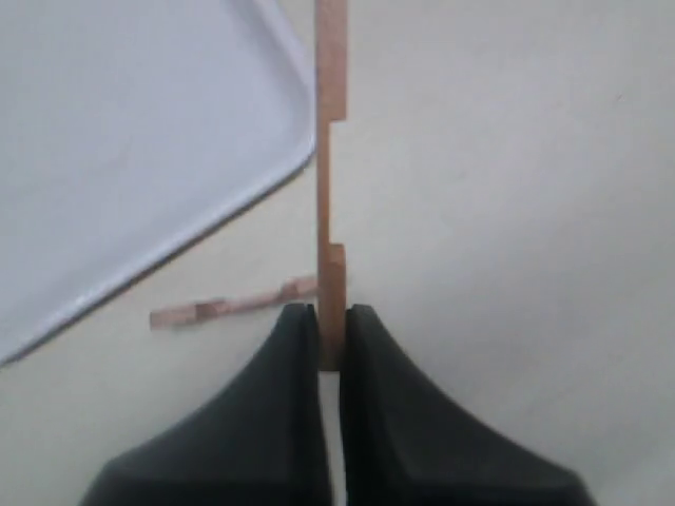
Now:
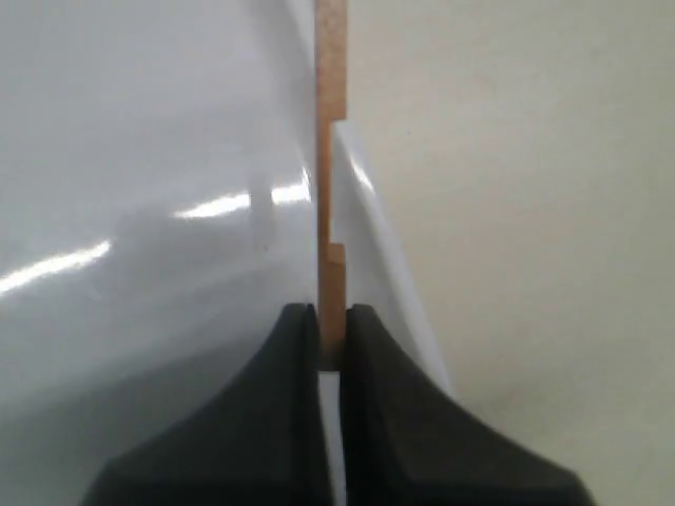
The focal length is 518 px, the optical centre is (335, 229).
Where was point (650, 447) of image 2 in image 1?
[510, 100]
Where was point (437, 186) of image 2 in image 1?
out of view
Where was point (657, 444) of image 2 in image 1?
[517, 96]
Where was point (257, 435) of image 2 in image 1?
on the gripper
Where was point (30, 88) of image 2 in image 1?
out of view
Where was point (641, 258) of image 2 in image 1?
out of view
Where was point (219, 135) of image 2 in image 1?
out of view
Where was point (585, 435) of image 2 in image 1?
[445, 98]
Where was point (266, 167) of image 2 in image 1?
out of view
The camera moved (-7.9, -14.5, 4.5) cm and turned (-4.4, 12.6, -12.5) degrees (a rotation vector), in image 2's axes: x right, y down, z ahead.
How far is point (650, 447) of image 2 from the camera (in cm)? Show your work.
In image 1: (510, 100)
Lens distortion: small
Without the rotation = (510, 100) rotated by (4.4, -12.6, 12.5) degrees = (420, 93)
Parallax in y = 93 - 447 = -354 px
Pixels from centre = 93 - 229 = -136 px
Depth = (focal length · move down - pixels from centre · move ahead) / parallax = (518 · (-14.5) - (-136) · 4.5) / (-354) = (-7511 - (-612)) / (-354) = -6899 / (-354) = 19.5 cm
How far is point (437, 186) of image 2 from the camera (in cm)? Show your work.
In image 1: out of view, so can't triangulate
Estimated depth ≈ 18.1 cm
